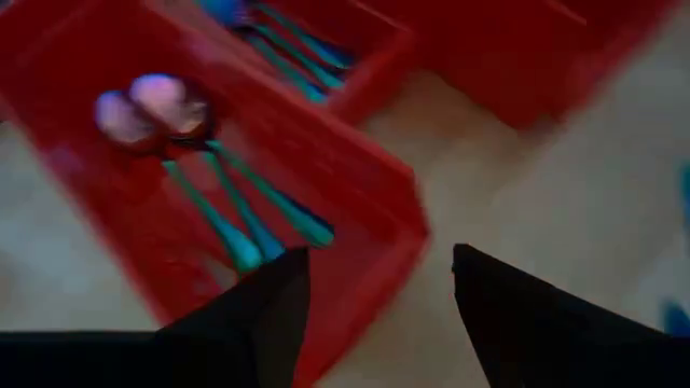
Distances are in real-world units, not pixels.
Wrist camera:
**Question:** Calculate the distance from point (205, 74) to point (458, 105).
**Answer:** Close to 18 centimeters.

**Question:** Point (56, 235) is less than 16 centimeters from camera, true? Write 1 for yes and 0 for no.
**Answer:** 0

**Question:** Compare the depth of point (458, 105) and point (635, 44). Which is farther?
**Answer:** Point (458, 105) is deeper.

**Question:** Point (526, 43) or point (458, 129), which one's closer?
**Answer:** Point (526, 43) sits closer.

